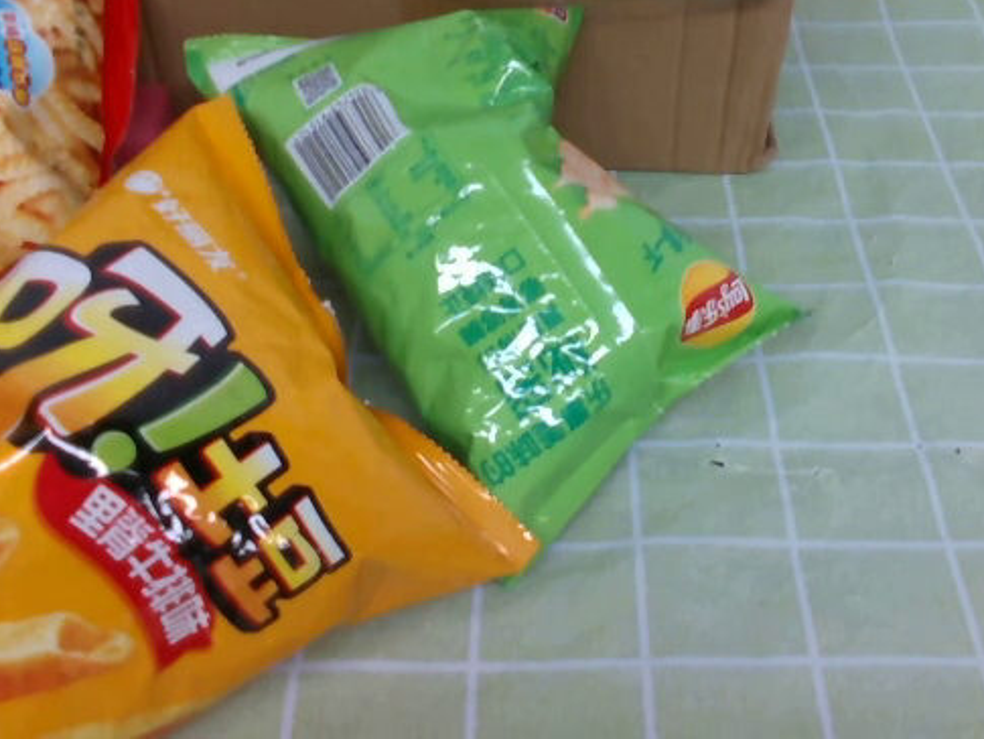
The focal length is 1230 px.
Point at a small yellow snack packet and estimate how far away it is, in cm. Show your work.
Pixel: (191, 504)
Edges: (2, 277), (270, 664)
Apparent size = √((270 - 2)² + (664 - 277)²) = 471 px
True size ≈ 12.7 cm
Distance = focal length · true size / apparent size = 1230 · 12.7 / 471 = 33.2 cm
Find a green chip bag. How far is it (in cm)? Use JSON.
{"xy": [542, 313], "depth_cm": 39.6}
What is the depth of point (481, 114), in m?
0.43
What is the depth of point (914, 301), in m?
0.50
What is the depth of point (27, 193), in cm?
38.7
